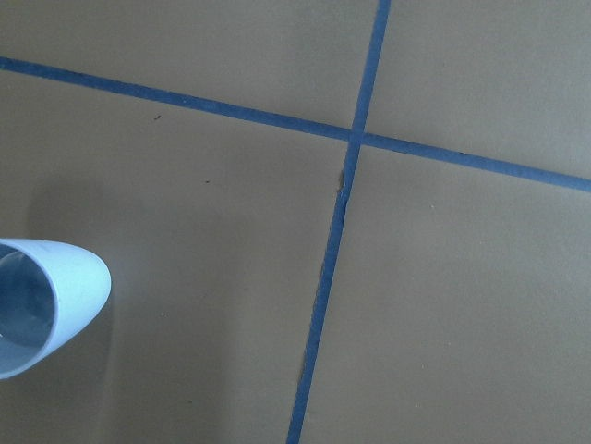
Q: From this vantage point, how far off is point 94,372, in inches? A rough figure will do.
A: 13 in or so.
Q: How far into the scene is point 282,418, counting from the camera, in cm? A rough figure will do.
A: Roughly 35 cm.
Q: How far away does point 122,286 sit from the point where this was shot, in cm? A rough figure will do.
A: Point 122,286 sits about 34 cm away.
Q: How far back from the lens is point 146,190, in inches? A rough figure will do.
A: I'd estimate 14 in.
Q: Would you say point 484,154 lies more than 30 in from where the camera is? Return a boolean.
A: False
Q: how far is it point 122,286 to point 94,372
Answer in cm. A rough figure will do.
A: That's roughly 7 cm.
